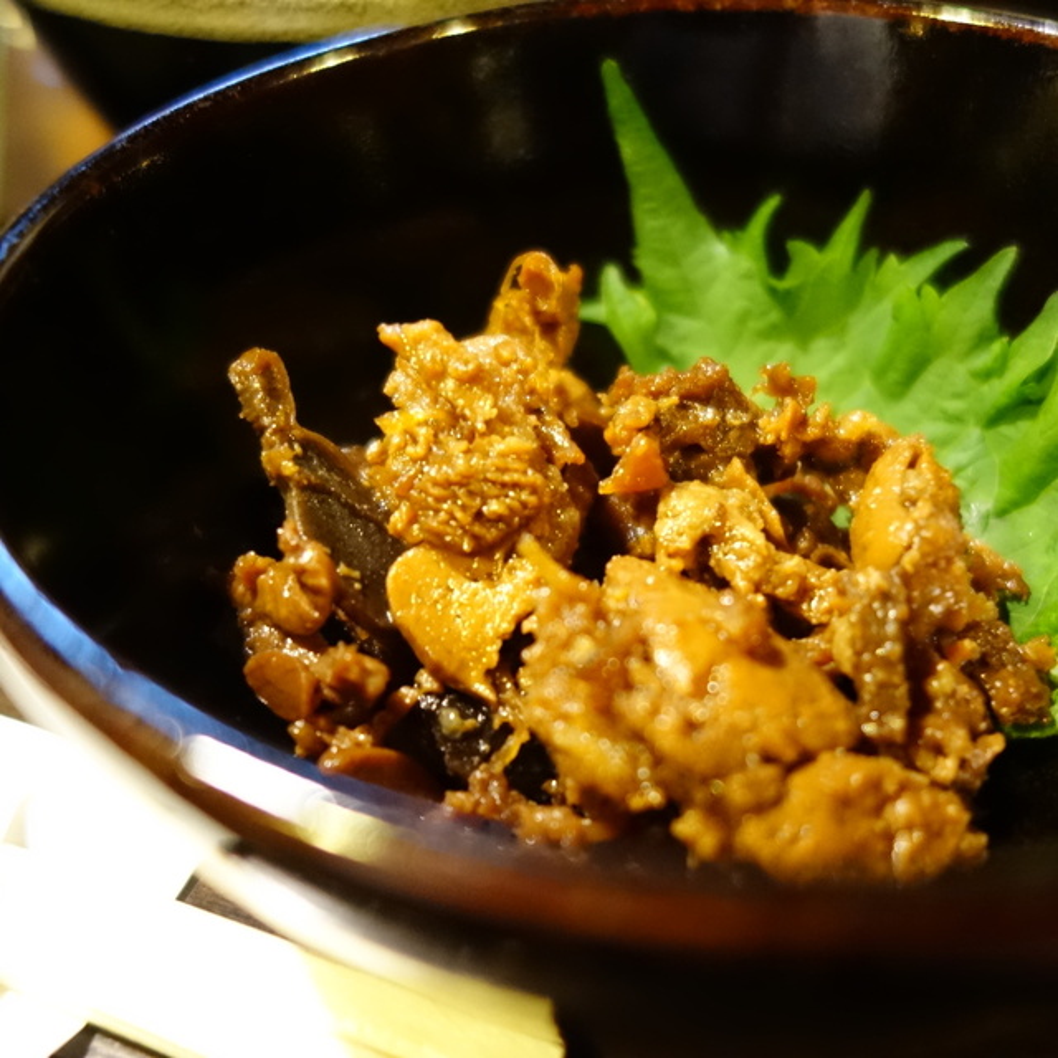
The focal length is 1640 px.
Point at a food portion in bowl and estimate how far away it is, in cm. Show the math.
Location: (635, 602)
Edges: (271, 476), (1045, 721)
Apparent size = √((1045 - 271)² + (721 - 476)²) = 812 px
Actual size ≈ 7.0 cm
Depth = focal length · actual size / apparent size = 1640 · 7.0 / 812 = 14.1 cm
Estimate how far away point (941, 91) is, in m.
0.173
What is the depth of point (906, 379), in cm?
17.4
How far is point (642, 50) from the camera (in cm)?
17.9
